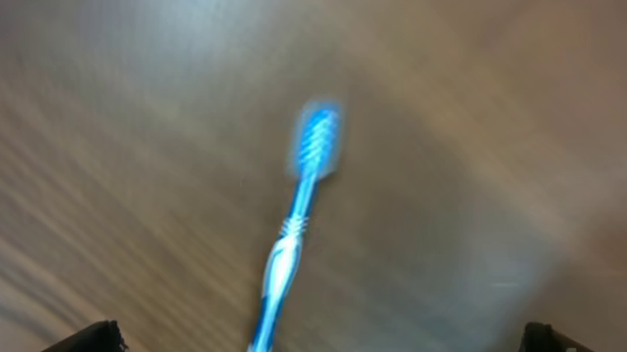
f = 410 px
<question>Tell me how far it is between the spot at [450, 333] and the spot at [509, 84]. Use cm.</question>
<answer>~14.4cm</answer>
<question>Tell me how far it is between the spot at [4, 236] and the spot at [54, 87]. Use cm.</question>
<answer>~8.5cm</answer>
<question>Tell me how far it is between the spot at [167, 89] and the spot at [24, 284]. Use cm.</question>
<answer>~13.3cm</answer>
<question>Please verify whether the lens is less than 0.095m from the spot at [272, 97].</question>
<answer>No</answer>
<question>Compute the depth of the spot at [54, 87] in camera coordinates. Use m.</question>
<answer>~0.205m</answer>
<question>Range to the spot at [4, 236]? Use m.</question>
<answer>~0.217m</answer>
